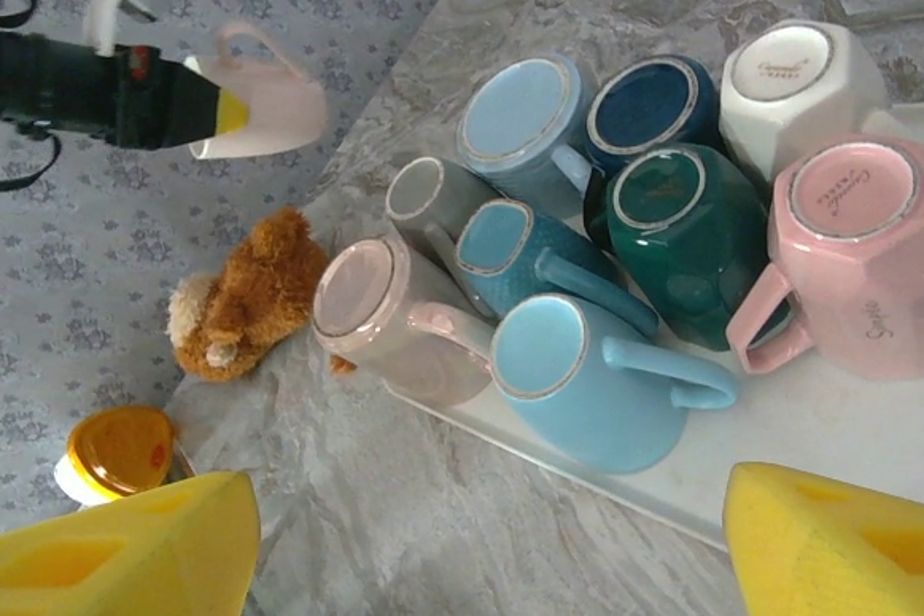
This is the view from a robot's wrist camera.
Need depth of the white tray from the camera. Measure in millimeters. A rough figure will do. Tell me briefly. 292 mm from the camera.
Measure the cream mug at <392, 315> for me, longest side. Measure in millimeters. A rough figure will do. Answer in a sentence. It's about 136 mm long.
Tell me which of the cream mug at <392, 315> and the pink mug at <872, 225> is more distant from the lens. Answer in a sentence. The cream mug is further away.
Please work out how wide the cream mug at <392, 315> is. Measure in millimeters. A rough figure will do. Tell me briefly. 78 mm
